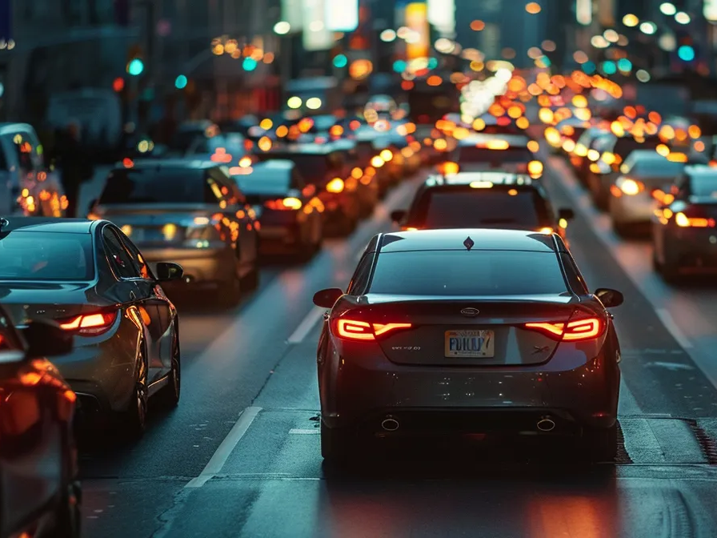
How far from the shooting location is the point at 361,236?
3711cm

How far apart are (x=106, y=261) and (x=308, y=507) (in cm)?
356

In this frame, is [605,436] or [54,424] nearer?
[54,424]

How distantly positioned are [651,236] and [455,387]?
24449mm

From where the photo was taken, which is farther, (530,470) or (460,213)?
(460,213)

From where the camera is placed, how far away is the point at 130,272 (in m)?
14.0

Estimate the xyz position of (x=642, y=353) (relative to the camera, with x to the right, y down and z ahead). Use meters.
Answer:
(2.34, 0.70, 17.71)

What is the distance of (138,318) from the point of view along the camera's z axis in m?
13.2

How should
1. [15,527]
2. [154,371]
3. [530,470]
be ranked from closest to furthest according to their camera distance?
[15,527] < [530,470] < [154,371]

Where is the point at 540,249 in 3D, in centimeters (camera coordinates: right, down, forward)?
(102, -11, 1208)

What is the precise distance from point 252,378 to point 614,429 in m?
5.37

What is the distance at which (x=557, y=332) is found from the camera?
10.9 metres

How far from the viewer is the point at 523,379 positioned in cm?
1083

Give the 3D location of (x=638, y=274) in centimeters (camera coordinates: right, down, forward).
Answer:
(355, 7, 2724)

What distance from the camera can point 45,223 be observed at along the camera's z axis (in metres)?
13.8

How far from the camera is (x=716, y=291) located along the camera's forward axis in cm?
2477

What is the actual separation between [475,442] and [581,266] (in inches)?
634

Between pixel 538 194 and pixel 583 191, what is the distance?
1414 inches

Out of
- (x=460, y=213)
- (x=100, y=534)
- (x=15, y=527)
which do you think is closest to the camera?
(x=15, y=527)

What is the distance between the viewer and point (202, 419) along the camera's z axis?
1369 cm

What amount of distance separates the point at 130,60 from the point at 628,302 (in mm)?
38216

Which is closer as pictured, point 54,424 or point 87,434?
point 54,424

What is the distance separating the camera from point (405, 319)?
1096 centimetres
